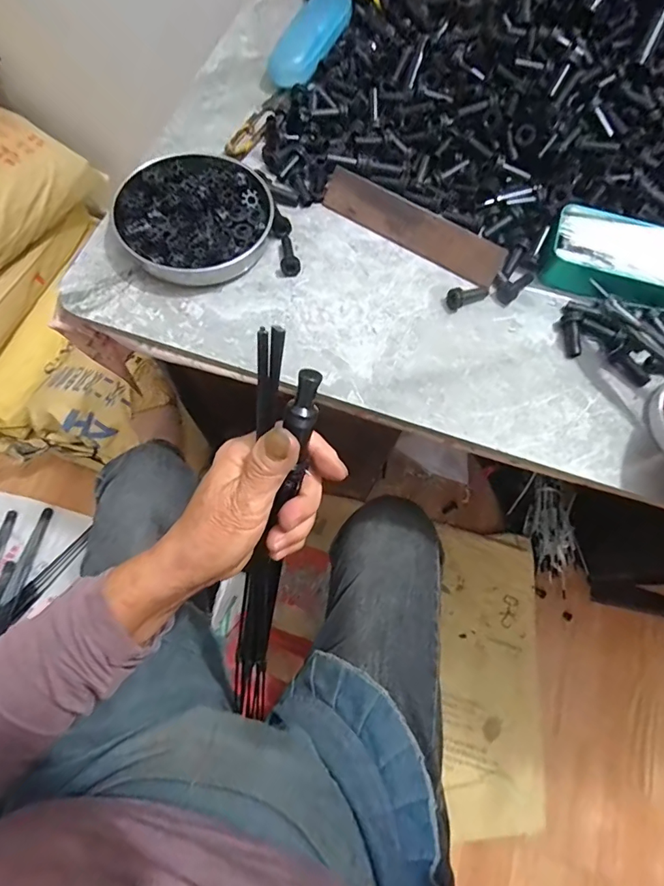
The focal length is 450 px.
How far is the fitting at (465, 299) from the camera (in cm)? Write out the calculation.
Opposite edges: (445, 307), (488, 288)
Real size ~ 4.3 cm
Apparent size = sqrt((488 - 445)**2 + (307 - 288)**2) = 47 px
Depth = focal length * real size / apparent size = 450 * 4.3 / 47 = 41.2 cm
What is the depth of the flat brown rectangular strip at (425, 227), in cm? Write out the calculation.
Opposite edges: (327, 184), (500, 270)
Real size ~ 18.1 cm
Apparent size = sqrt((500 - 327)**2 + (270 - 184)**2) = 193 px
Depth = focal length * real size / apparent size = 450 * 18.1 / 193 = 42.2 cm
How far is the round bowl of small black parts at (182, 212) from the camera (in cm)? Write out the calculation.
Opposite edges: (110, 219), (274, 219)
Real size ~ 14.9 cm
Apparent size = 274 - 110 = 164 px
Depth = focal length * real size / apparent size = 450 * 14.9 / 164 = 40.9 cm
